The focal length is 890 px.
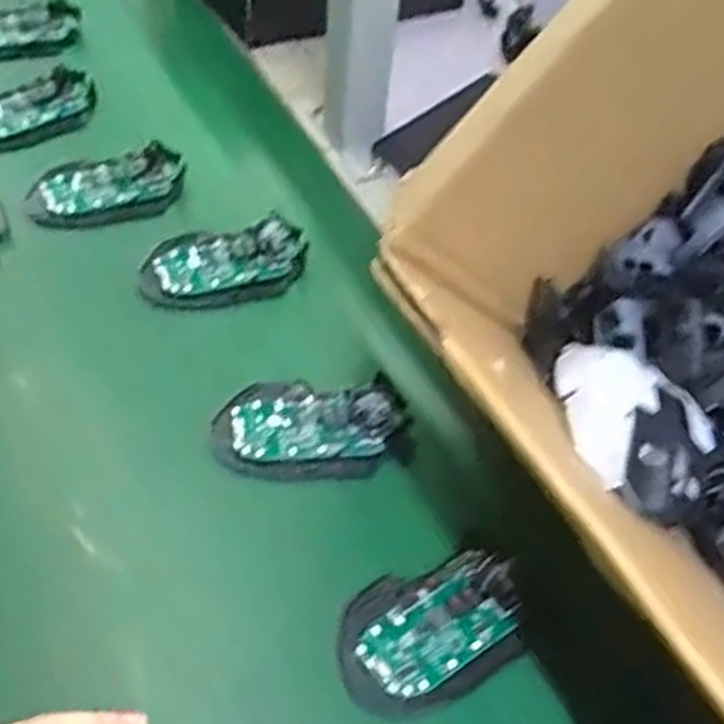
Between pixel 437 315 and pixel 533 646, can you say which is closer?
pixel 437 315

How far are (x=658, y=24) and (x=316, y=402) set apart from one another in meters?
0.262

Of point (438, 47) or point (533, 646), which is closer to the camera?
point (533, 646)

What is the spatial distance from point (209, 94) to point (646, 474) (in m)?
0.536

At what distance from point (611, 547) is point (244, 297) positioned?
341 mm

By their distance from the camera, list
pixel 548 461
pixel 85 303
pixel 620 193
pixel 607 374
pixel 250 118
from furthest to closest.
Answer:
pixel 250 118
pixel 85 303
pixel 620 193
pixel 607 374
pixel 548 461

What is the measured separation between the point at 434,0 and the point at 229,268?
1.348 feet

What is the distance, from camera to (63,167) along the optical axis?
69.3 cm

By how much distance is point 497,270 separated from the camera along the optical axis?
1.604 feet

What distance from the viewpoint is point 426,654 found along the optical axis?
0.435 m

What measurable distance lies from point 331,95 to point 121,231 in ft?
0.639

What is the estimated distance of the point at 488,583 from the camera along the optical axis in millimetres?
458

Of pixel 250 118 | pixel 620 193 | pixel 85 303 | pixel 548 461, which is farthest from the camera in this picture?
pixel 250 118

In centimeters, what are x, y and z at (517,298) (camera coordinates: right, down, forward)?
(8.5, -3.3, 50.9)

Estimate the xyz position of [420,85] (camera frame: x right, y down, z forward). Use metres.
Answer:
(0.052, -0.246, 0.862)

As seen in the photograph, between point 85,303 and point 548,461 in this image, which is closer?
point 548,461

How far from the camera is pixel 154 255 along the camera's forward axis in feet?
2.084

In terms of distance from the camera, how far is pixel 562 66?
0.409 meters

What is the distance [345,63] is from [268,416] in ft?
0.945

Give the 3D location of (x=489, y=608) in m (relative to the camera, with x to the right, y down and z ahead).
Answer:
(0.066, 0.129, 0.455)

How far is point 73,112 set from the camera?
29.16 inches

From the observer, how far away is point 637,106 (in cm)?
45.0

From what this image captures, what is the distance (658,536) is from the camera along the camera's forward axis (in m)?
0.381
